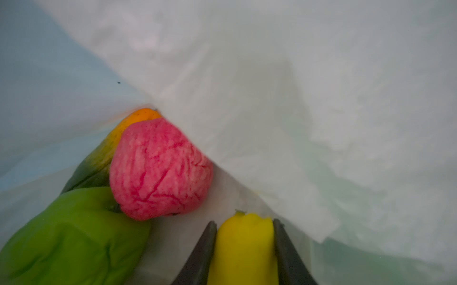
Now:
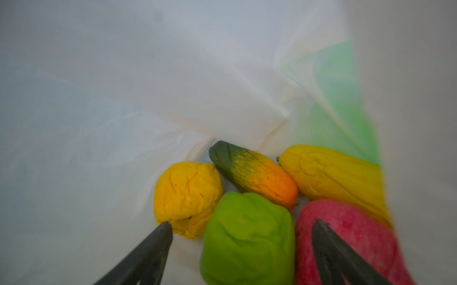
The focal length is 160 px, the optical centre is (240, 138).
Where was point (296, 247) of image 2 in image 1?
moved
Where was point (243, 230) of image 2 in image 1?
moved
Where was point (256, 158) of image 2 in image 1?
moved
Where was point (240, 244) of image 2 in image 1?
moved
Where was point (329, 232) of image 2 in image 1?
on the gripper
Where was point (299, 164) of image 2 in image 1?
moved
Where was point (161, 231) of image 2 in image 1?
on the gripper
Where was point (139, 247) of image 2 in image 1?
on the gripper
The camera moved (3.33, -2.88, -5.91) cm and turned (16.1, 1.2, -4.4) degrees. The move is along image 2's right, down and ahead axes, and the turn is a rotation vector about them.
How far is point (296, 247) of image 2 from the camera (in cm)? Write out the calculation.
In image 1: it moved, so can't triangulate
Estimated depth ≈ 11.6 cm
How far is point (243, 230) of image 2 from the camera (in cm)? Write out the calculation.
In image 1: it moved, so can't triangulate
Estimated depth ≈ 11.0 cm
